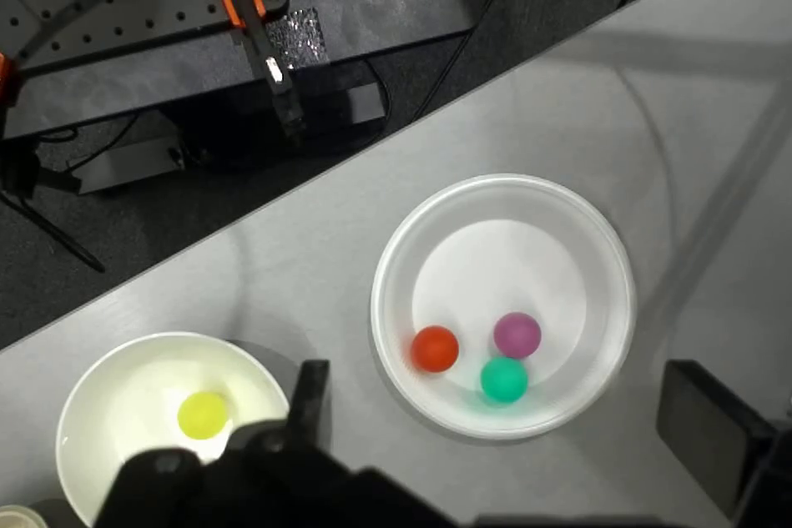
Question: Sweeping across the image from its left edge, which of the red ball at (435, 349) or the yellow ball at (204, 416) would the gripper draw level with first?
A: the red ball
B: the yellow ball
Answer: B: the yellow ball

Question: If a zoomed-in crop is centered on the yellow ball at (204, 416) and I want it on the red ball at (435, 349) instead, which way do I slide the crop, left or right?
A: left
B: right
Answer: B: right

